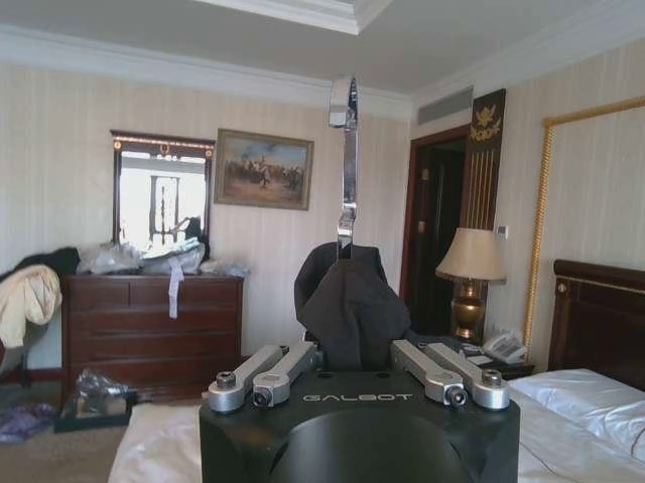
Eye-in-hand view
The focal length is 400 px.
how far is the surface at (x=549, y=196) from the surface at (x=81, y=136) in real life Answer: About 3.24 m
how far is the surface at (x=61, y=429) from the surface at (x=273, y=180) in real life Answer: About 2.28 m
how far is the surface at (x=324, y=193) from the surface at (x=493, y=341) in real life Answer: About 1.91 m
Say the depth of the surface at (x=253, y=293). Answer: About 3.46 m
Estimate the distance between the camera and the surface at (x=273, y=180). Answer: About 3.42 m
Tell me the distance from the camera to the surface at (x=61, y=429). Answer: About 2.34 m
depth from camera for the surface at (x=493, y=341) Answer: About 2.34 m
